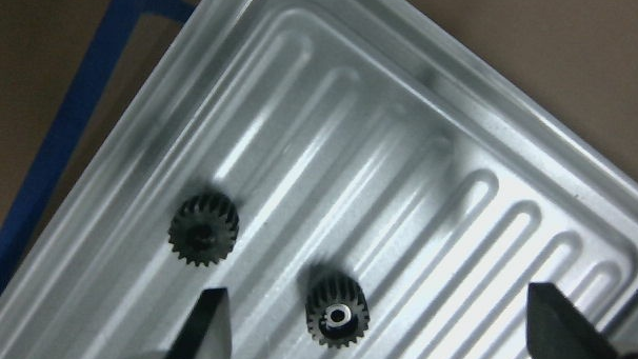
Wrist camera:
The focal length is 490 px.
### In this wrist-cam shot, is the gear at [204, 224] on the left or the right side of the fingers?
Left.

